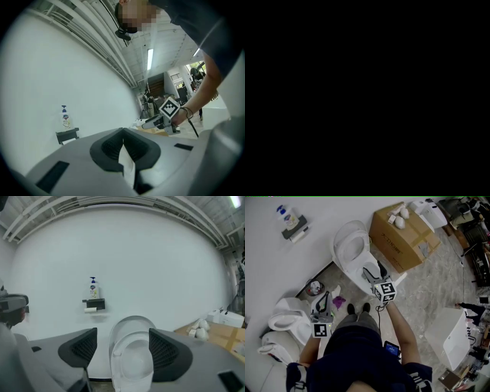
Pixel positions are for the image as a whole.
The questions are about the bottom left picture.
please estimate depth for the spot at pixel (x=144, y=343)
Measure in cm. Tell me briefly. From the lens, the spot at pixel (x=144, y=343) is about 45.3cm away.
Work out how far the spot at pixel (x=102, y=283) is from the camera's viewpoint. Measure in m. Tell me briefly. The range from the camera to the spot at pixel (x=102, y=283) is 0.669m.
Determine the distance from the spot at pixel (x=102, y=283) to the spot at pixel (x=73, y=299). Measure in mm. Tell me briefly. The Euclidean distance from the spot at pixel (x=102, y=283) to the spot at pixel (x=73, y=299) measures 338mm.
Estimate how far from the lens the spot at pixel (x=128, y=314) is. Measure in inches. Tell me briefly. The depth of the spot at pixel (x=128, y=314) is 26.5in.
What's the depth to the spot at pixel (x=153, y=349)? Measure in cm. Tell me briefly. Looking through the camera, the spot at pixel (x=153, y=349) is about 7.1cm away.
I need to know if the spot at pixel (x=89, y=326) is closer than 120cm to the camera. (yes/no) Yes
